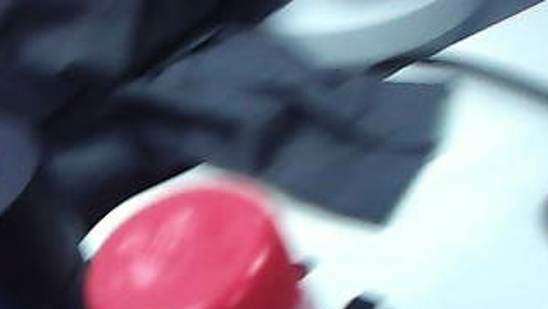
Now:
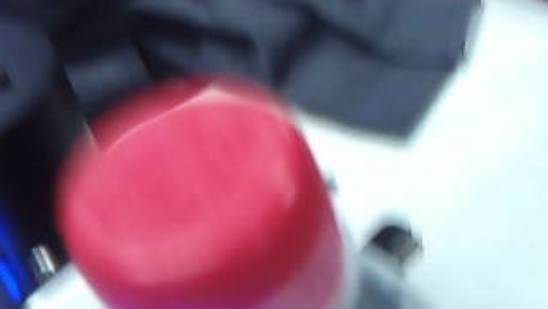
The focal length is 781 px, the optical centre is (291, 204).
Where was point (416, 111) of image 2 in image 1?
[391, 196]
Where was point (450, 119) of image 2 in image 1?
[425, 203]
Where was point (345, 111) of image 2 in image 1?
[325, 194]
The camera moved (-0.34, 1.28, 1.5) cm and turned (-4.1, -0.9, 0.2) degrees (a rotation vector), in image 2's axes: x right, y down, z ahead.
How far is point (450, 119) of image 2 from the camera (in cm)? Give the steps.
Match in image 1: (425, 203)
Lens distortion: small
Without the rotation = (425, 203) rotated by (4.1, 0.9, -0.2) degrees = (438, 146)
Parallax in y = 146 - 119 = 27 px
Pixels from centre = 146 - 204 = -58 px
Depth = (focal length · move down - pixels from centre · move ahead) / parallax = (781 · 1.28 - (-58) · 1.5) / 27 = (999.68 - (-87)) / 27 = 1086.68 / 27 = 40.2 cm
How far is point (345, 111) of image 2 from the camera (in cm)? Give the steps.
Match in image 1: (325, 194)
Lens distortion: small
Without the rotation = (325, 194) rotated by (4.1, 0.9, -0.2) degrees = (337, 138)
Parallax in y = 138 - 111 = 27 px
Pixels from centre = 138 - 204 = -66 px
Depth = (focal length · move down - pixels from centre · move ahead) / parallax = (781 · 1.28 - (-66) · 1.5) / 27 = (999.68 - (-99)) / 27 = 1098.68 / 27 = 40.7 cm
